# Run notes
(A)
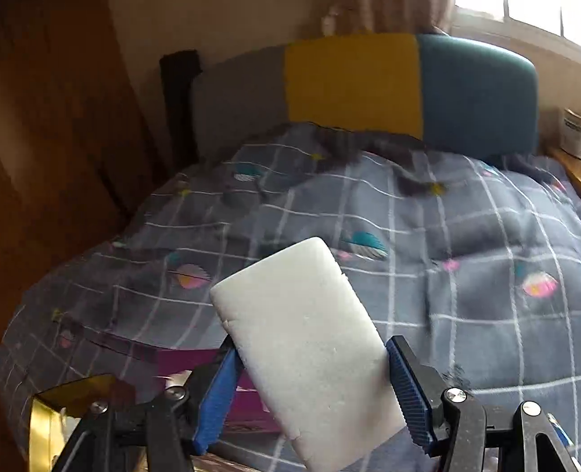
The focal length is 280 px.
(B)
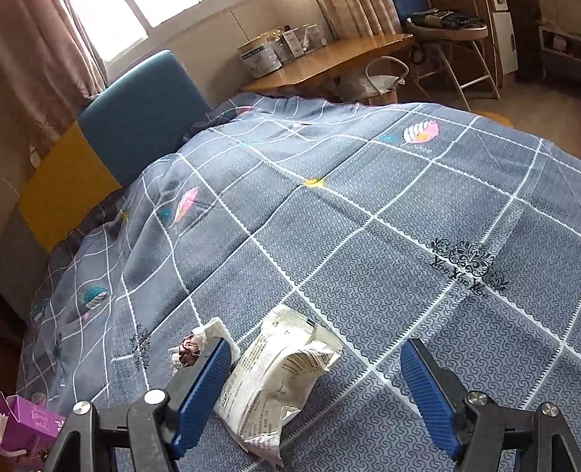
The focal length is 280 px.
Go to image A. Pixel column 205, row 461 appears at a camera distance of 17.3cm.
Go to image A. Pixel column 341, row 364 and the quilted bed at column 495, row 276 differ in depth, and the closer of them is pixel column 341, row 364.
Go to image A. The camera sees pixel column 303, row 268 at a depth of 11.4cm.
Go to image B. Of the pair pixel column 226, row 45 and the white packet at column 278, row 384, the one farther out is pixel column 226, row 45.
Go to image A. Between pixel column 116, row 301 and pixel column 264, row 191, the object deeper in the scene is pixel column 264, row 191.
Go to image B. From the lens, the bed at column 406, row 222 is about 25.1cm away.
